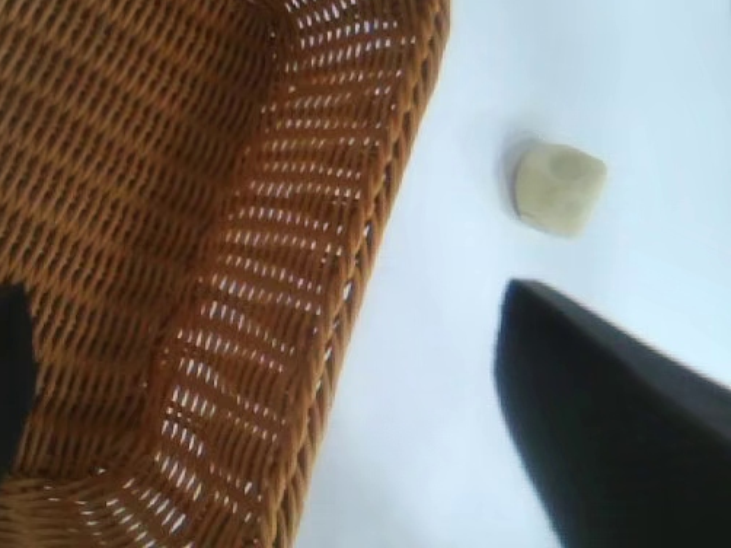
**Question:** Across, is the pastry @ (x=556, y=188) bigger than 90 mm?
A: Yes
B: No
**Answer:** B

